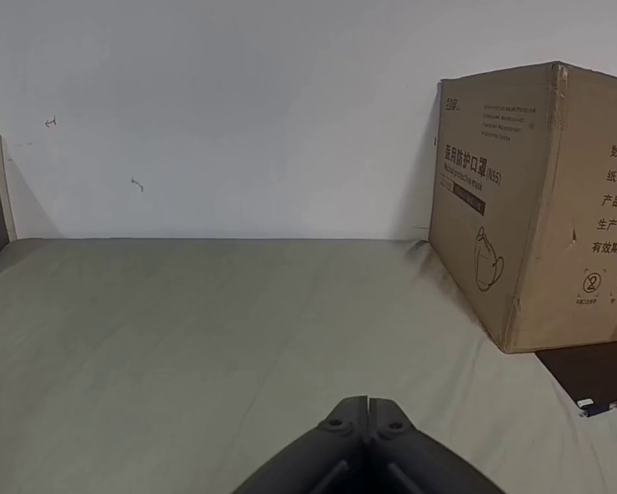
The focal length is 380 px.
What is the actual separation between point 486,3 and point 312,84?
1.922 ft

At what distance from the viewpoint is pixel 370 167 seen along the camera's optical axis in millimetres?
1087

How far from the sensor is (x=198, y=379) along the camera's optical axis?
546 mm

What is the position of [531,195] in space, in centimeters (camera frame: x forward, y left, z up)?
(51.7, -34.7, 8.3)

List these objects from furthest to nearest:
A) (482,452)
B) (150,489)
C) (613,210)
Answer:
(613,210), (482,452), (150,489)

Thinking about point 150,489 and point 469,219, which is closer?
point 150,489

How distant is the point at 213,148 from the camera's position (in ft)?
3.54

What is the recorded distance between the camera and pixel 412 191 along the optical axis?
43.58 inches

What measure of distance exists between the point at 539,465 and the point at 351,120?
0.95m

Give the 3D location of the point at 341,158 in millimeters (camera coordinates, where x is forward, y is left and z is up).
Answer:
(1080, -93, 259)

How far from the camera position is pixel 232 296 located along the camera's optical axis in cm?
80.0

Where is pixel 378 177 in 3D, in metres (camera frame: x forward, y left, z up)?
(1.095, -0.205, 0.209)

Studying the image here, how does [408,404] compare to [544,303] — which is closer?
[408,404]

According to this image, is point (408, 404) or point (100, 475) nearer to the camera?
point (100, 475)

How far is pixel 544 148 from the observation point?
47.2cm

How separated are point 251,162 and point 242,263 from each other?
316 millimetres

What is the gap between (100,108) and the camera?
1.04 metres

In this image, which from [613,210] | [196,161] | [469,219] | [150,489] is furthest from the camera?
[196,161]

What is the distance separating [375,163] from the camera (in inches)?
42.56

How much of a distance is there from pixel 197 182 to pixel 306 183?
1.092 feet

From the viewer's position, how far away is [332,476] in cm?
7.4

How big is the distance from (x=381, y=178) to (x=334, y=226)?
206 mm

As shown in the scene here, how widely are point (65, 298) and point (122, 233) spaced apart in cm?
45.2
